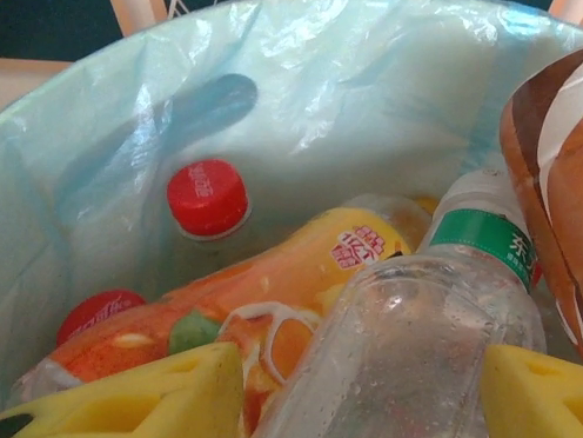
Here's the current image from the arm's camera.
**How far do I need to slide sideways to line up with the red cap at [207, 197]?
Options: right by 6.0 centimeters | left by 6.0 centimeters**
left by 6.0 centimeters

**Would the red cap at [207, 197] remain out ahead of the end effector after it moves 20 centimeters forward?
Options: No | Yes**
No

